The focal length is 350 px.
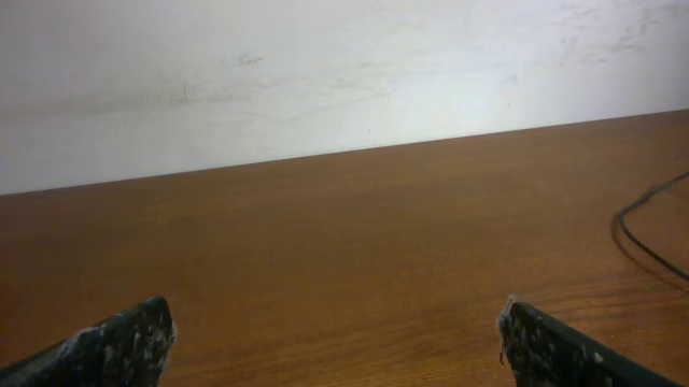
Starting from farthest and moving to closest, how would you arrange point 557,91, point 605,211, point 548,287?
point 557,91
point 605,211
point 548,287

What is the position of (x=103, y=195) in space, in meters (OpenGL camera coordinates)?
(-0.389, -0.002, -0.559)

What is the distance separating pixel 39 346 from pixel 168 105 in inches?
14.65

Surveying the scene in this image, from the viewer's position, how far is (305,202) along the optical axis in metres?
0.493

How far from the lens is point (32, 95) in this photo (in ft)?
1.706

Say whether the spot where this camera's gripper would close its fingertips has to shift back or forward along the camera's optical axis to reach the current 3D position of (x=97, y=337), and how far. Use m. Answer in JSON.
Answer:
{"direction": "back", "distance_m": 0.028}

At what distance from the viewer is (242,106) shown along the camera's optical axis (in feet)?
1.883

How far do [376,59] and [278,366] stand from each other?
474mm

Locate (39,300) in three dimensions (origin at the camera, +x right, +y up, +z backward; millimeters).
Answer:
(-317, -110, -358)

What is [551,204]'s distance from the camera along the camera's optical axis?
445 mm

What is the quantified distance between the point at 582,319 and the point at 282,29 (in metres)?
0.520

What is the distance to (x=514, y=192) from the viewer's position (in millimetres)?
474

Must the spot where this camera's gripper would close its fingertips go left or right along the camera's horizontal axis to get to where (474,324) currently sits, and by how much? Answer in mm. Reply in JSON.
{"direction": "right", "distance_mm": 111}

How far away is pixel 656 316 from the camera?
0.952 feet

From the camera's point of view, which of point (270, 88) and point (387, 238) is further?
point (270, 88)

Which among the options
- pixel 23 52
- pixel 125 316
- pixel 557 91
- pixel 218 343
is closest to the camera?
pixel 125 316

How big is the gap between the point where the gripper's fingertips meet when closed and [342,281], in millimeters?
264

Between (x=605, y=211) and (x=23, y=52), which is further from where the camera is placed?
(x=23, y=52)

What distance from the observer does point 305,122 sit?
0.603 m

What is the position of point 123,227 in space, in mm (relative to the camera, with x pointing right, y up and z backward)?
(-301, -45, -471)

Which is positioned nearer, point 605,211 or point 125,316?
point 125,316

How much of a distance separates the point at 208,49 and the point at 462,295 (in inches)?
19.24

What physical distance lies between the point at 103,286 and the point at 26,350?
79 mm

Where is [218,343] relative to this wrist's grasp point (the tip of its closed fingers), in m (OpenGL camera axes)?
(-0.108, -0.094, -0.203)

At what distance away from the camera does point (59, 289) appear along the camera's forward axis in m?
0.371

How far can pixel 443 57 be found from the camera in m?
0.585

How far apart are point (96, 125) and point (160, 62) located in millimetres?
151
